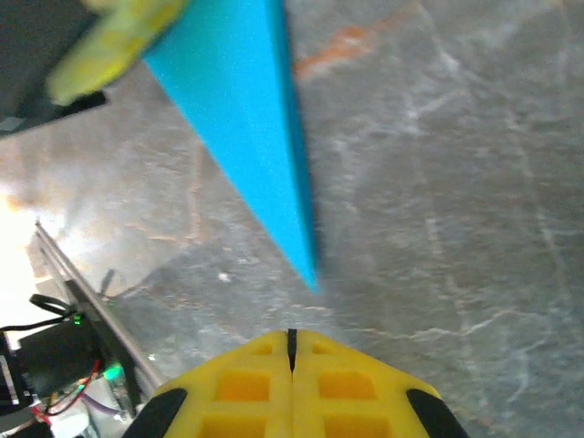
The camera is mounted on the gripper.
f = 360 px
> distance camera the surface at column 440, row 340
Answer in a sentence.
From where the picture was taken, the surface at column 440, row 340 is about 7.6 centimeters away.
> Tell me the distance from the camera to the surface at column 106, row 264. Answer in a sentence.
The depth of the surface at column 106, row 264 is 28.2 centimeters.
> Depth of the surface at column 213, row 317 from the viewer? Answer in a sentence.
From where the picture was taken, the surface at column 213, row 317 is about 15.7 centimeters away.
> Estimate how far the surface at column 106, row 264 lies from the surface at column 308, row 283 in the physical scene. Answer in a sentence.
The distance from the surface at column 308, row 283 to the surface at column 106, row 264 is 24.0 centimeters.
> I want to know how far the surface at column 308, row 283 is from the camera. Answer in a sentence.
From the lens, the surface at column 308, row 283 is about 9.9 centimeters away.
